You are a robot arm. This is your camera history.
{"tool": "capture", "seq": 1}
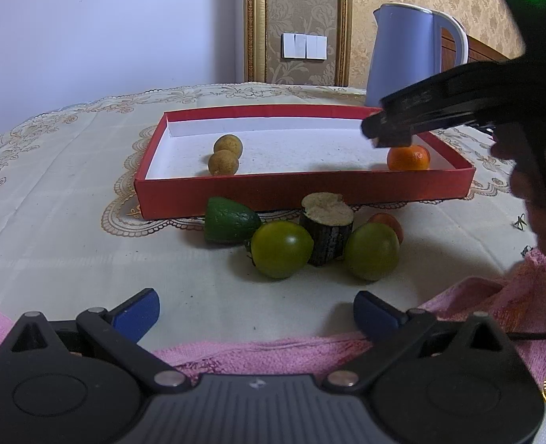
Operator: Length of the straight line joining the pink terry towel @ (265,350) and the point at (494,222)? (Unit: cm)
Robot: 25.2 cm
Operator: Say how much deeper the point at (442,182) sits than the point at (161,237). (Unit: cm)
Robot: 4.6 cm
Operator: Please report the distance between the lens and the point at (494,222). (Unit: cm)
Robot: 22.8 cm
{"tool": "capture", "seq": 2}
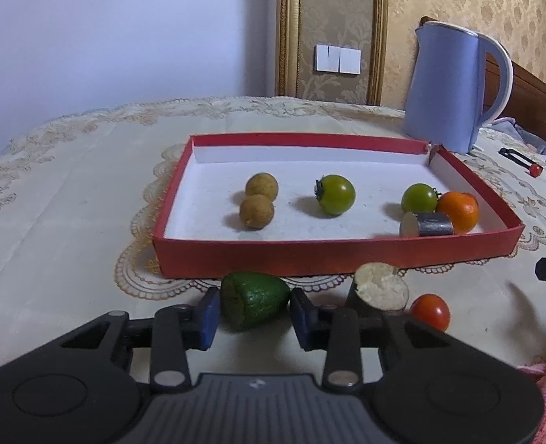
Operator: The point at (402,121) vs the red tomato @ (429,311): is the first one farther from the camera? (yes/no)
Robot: yes
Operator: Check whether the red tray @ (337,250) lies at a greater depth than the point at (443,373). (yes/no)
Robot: yes
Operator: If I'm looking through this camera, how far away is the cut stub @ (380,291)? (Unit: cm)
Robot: 14.7 cm
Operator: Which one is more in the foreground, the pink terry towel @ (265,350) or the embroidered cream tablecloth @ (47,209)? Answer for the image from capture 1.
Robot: the pink terry towel
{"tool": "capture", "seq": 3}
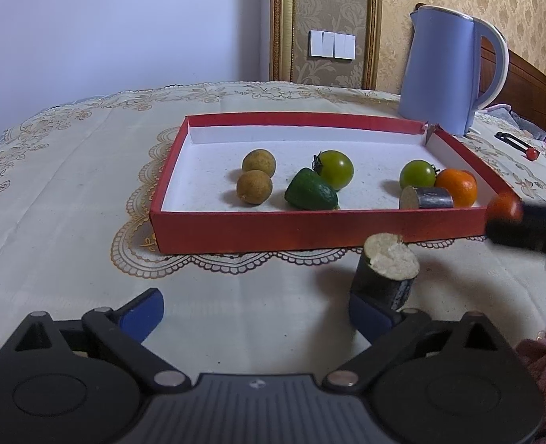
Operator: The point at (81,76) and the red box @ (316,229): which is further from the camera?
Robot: the point at (81,76)
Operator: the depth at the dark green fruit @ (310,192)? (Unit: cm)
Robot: 20.7 cm
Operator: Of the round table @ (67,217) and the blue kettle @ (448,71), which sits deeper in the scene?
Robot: the blue kettle
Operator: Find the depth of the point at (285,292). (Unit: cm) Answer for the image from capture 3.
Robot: 16.2 cm
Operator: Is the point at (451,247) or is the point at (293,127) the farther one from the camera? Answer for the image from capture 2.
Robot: the point at (293,127)
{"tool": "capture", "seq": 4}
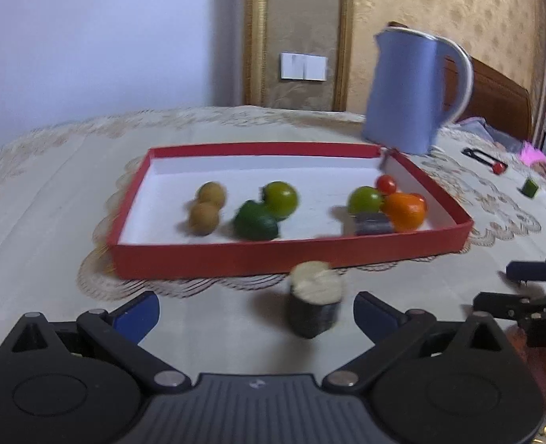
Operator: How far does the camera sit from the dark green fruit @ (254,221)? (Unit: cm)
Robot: 22.8 cm
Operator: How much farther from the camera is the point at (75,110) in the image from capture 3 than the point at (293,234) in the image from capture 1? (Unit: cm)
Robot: 31.4 cm
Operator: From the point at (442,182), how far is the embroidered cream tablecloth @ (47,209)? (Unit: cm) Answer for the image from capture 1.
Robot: 36.4 cm
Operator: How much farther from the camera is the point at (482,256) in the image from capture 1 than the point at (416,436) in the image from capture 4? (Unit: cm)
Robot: 14.9 cm
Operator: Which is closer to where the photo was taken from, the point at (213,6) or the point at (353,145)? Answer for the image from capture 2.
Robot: the point at (353,145)
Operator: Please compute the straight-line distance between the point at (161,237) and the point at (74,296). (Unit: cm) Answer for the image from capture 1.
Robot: 7.3 cm
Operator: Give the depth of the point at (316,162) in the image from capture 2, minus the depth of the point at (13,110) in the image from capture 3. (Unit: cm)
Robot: -30.7 cm
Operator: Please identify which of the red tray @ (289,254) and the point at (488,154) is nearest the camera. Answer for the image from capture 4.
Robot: the red tray @ (289,254)
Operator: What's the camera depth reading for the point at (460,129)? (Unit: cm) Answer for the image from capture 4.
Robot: 112.4 cm
